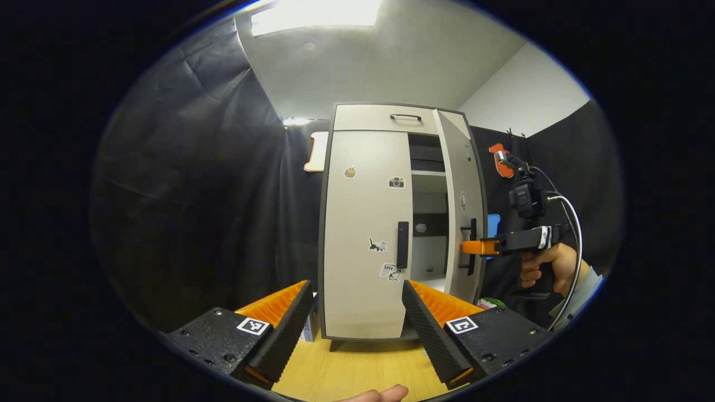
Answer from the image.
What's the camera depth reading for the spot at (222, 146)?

Approximately 47.7 centimeters

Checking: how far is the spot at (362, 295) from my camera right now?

Approximately 45.6 centimeters

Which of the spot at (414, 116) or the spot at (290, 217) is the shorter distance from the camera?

The spot at (414, 116)

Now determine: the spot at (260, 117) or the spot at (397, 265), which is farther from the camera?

The spot at (260, 117)

